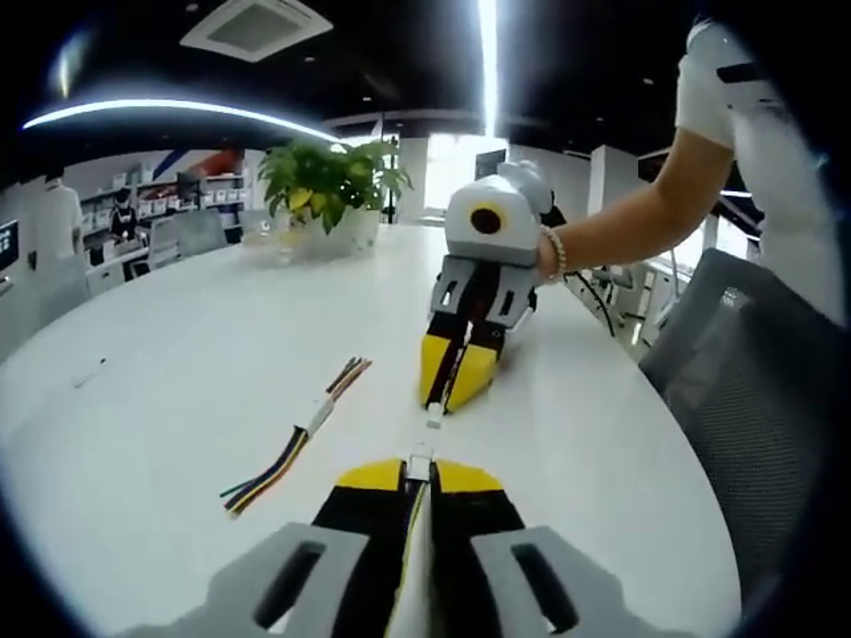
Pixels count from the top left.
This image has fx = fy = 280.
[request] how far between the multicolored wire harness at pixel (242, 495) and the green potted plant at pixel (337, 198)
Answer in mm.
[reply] ~580 mm
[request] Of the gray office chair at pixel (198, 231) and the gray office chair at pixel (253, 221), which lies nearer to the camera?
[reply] The gray office chair at pixel (253, 221)
